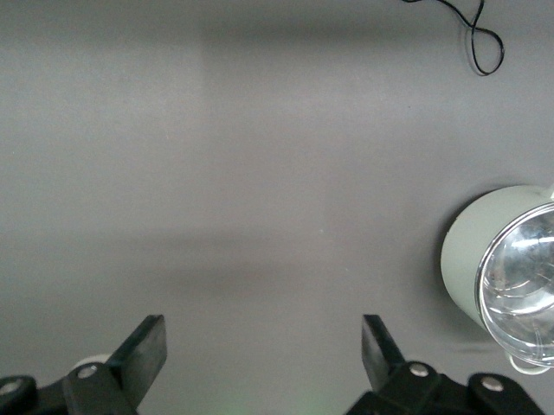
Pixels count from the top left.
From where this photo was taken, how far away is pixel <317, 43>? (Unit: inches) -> From the lens, pixel <317, 43> is about 20.6 inches away.
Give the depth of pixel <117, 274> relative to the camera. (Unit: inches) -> In this image, the depth of pixel <117, 274> is roughly 24.0 inches.
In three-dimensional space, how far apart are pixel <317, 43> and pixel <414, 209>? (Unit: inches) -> The real-world distance between pixel <317, 43> and pixel <414, 209> is approximately 12.4 inches.
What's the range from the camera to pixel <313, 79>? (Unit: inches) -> The z-distance from the camera to pixel <313, 79> is 21.0 inches.
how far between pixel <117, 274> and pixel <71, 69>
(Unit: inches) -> The direct distance between pixel <117, 274> and pixel <71, 69> works out to 14.0 inches.
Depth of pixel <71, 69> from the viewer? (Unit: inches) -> Along the camera's viewing axis, pixel <71, 69> is 21.3 inches out.
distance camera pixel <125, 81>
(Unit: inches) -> The z-distance from the camera to pixel <125, 81> is 21.3 inches.
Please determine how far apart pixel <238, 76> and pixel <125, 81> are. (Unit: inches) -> Measured point to point, pixel <238, 76> and pixel <125, 81> are 7.3 inches apart.
